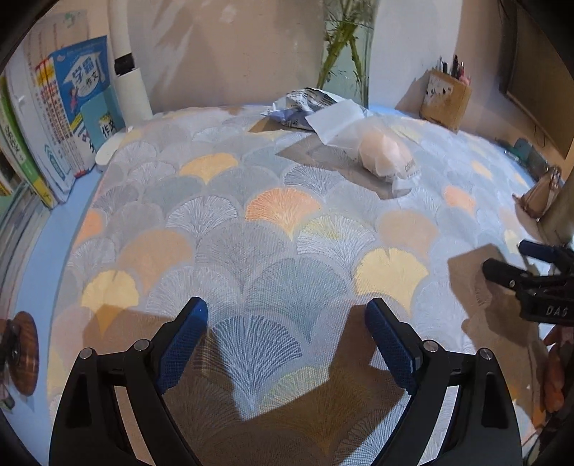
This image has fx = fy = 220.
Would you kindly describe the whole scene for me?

A table covered in a grey, yellow and peach scallop pattern fills most of the view, with two dark gripper fingers at the bottom. Toward the back are a crumpled packet, a translucent white bag, a clear vase with green stems and a holder with pens. Books stand at the left, and part of another dark mechanical device and a hand are visible at the right edge.

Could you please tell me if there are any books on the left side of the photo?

Yes, there are.

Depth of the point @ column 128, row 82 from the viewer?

19.7cm

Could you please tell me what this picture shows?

A black two-fingered gripper reaches over a table with a scallop-patterned cover, with a few items along the far side and books at the left.

